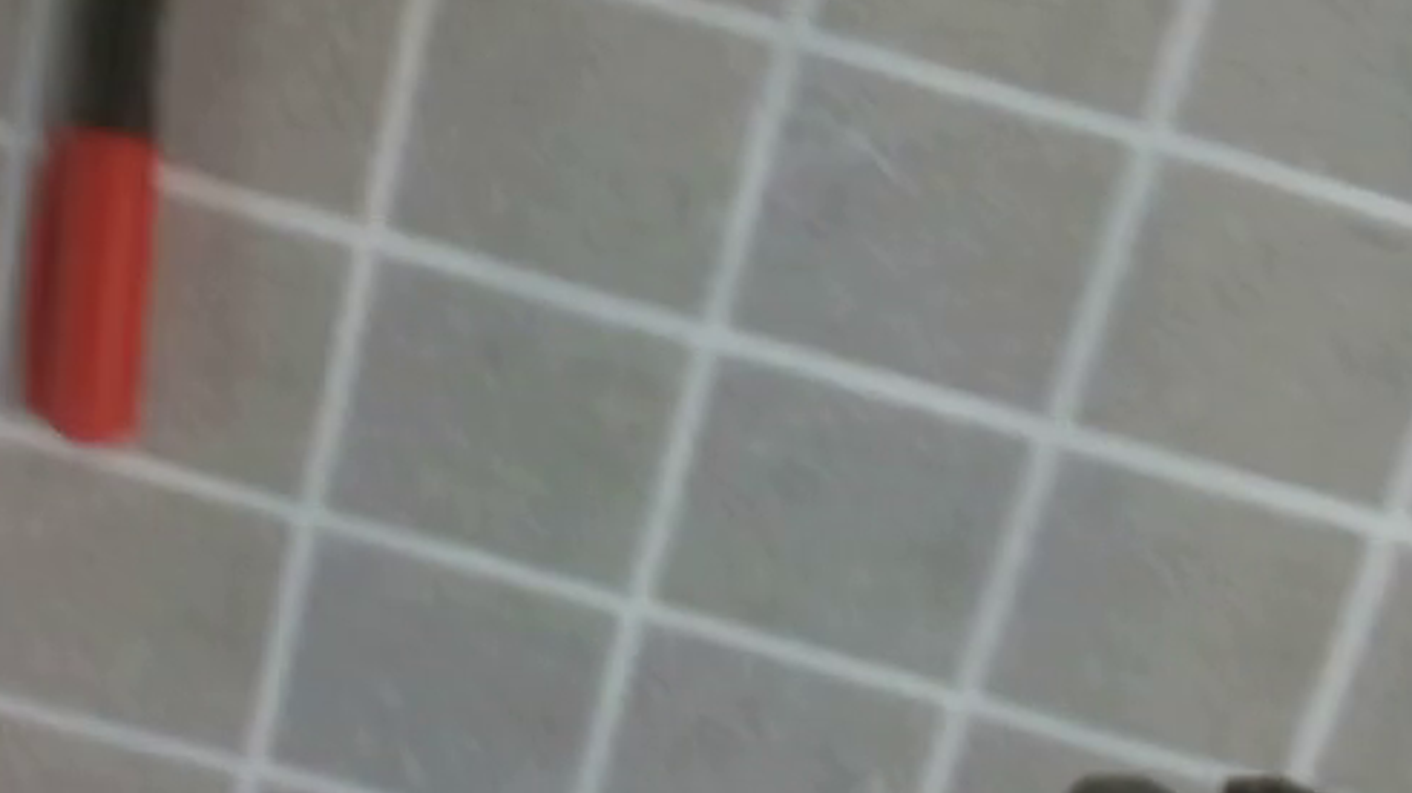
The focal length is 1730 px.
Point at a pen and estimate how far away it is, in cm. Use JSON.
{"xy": [90, 231], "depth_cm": 23.1}
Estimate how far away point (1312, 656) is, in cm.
24.4
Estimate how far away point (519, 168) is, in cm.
23.2
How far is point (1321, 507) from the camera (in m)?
0.24
